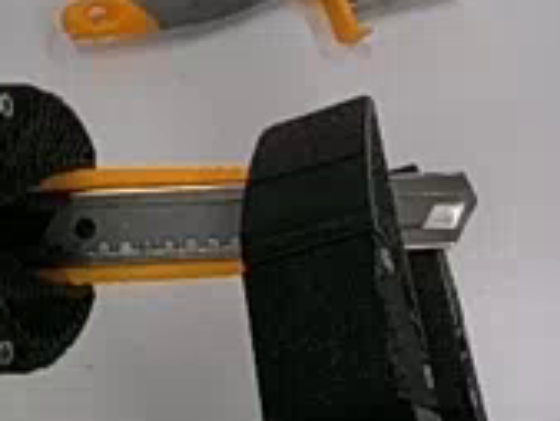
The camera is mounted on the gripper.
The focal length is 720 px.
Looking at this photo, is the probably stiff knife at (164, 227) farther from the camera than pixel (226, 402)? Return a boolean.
false
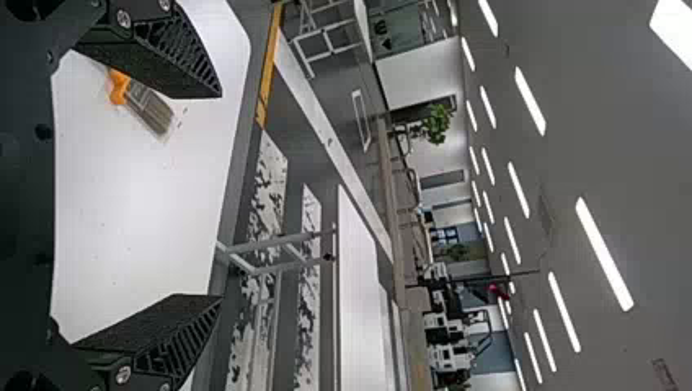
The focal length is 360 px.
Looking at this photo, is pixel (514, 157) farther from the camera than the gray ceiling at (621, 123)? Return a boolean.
true
